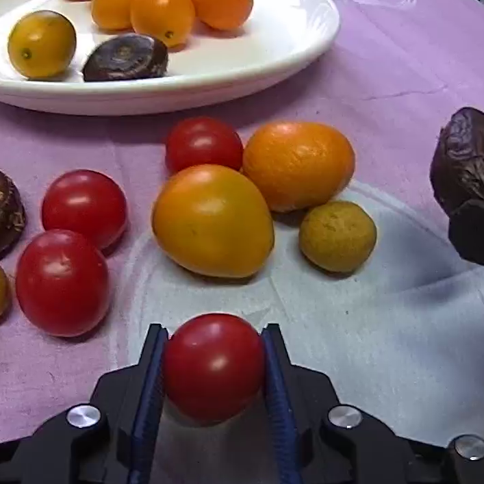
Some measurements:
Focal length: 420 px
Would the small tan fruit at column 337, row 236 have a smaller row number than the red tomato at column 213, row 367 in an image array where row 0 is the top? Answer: yes
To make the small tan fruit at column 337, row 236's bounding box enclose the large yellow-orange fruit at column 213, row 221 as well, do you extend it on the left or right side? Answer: left
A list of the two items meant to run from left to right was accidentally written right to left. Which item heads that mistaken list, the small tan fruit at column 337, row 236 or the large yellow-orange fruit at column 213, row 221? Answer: the small tan fruit
